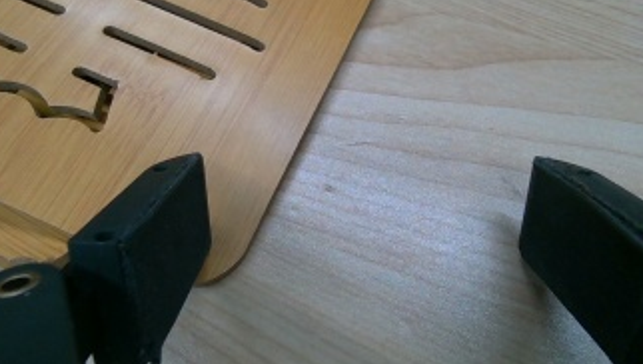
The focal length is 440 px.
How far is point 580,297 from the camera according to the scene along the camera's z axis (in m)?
0.073

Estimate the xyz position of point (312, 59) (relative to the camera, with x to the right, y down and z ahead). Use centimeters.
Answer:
(-0.2, -3.3, 11.7)

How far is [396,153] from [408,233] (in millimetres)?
23

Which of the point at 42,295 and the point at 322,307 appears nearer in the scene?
the point at 42,295

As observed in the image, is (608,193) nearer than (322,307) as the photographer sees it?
Yes

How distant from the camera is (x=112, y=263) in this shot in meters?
0.062

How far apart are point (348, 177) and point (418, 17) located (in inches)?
2.47

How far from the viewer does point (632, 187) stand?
0.107 meters

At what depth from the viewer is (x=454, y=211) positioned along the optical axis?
0.354ft

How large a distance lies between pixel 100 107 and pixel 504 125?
0.336ft

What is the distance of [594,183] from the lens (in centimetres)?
7.5

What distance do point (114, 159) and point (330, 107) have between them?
2.25 inches

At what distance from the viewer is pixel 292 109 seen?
0.345 feet

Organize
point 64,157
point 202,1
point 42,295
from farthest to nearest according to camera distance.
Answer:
point 202,1 > point 64,157 > point 42,295

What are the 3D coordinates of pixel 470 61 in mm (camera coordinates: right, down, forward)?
(45, -37, 129)

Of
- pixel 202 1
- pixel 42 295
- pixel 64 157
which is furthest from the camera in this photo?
pixel 202 1

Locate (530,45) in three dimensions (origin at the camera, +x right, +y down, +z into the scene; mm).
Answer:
(64, -42, 130)

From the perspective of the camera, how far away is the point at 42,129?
0.314 ft

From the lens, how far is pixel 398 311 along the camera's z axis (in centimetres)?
9.8

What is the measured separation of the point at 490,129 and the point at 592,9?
60 millimetres

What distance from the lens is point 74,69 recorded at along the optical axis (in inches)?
4.01

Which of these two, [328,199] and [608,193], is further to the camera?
[328,199]

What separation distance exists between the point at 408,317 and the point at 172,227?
5.5 cm
